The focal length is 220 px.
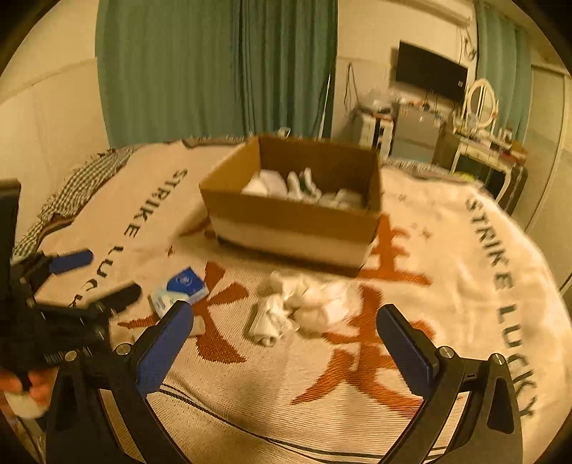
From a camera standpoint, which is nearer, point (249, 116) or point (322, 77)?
point (322, 77)

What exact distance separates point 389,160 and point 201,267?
1.841ft

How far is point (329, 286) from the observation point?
0.223 m

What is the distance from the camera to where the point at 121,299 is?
129 mm

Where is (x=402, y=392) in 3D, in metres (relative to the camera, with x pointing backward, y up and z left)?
(-0.151, -0.147, -0.113)

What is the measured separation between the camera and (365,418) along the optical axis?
13.7cm

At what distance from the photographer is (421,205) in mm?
391

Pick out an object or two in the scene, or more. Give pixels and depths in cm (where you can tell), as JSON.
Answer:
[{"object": "cardboard box", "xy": [297, 218], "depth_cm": 23.8}, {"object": "checked cloth", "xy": [72, 193]}, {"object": "tissue pack", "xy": [182, 286], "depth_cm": 25.2}, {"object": "TV", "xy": [429, 71]}, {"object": "cream blanket", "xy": [447, 250], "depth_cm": 30.9}]

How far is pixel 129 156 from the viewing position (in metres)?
0.612

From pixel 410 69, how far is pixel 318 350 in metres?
2.203

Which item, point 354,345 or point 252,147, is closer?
point 354,345

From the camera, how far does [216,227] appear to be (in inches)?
11.63

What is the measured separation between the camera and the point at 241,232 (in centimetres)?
28.0

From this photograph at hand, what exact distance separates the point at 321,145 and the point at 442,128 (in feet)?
6.598

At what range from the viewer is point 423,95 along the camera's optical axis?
1.397 metres

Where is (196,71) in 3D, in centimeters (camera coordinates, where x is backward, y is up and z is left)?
(-112.5, 118.8, 62.8)

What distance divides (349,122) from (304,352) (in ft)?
6.928

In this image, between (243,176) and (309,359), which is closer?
(309,359)
